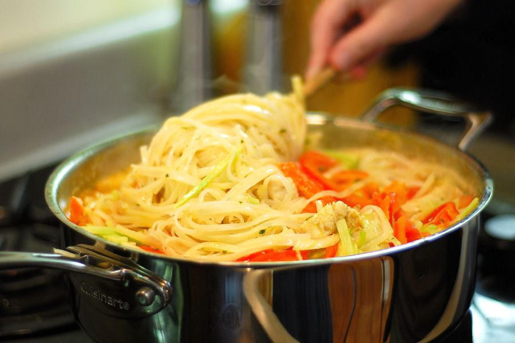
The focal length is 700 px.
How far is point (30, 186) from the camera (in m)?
0.558
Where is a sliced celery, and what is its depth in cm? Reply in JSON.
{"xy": [207, 179], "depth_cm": 41.8}
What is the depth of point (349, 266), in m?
0.334
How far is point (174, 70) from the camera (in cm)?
75.1
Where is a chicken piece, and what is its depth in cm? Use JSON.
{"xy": [329, 220], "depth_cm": 37.8}
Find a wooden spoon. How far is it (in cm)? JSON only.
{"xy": [319, 81], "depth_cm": 56.8}
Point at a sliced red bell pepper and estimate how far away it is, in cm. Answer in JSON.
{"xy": [325, 164], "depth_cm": 51.3}
